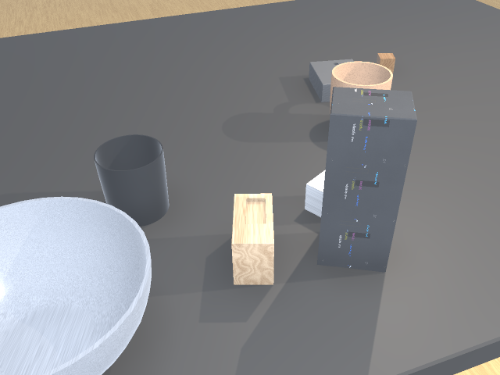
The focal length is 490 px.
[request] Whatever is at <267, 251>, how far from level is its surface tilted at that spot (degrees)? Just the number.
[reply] 90
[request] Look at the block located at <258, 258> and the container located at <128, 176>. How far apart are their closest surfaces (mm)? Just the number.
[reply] 78
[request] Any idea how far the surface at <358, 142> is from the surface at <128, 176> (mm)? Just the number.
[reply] 212
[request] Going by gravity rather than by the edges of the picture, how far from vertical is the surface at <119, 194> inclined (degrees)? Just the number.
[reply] 2
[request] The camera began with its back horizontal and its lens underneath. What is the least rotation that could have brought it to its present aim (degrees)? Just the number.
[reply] 53
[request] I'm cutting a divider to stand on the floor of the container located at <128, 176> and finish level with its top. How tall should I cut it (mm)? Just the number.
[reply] 64
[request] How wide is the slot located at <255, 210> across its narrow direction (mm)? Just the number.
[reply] 17
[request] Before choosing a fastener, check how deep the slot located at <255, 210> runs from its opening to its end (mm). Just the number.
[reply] 4
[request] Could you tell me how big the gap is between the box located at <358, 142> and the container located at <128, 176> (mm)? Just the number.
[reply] 156
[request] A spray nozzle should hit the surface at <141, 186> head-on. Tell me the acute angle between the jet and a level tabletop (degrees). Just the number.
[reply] 1
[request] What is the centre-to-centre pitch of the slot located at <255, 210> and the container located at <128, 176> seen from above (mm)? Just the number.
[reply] 139
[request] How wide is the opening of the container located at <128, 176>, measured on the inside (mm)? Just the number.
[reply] 63
